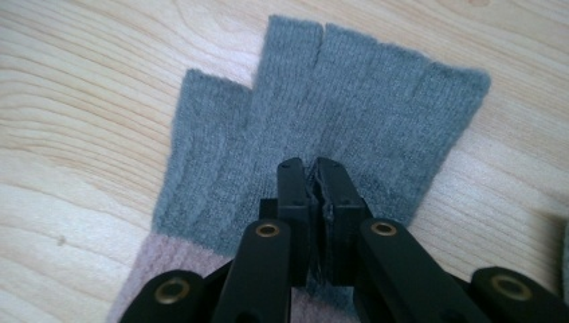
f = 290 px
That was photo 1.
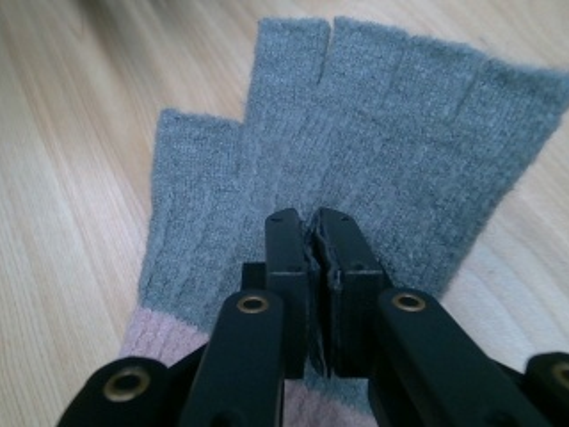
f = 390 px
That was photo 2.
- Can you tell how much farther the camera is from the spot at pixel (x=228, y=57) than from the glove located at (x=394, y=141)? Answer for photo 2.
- 9 centimeters.
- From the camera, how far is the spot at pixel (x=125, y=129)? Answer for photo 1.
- Looks like 13 centimeters.
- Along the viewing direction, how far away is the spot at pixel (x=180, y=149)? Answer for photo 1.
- It's about 13 centimeters away.
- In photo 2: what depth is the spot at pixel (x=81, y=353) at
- Depth: 17 centimeters.
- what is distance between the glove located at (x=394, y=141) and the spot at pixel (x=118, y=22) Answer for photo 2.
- Roughly 19 centimeters.
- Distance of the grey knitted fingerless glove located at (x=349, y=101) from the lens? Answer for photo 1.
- Close to 11 centimeters.
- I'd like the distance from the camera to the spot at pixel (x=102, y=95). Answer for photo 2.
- It's roughly 21 centimeters from the lens.
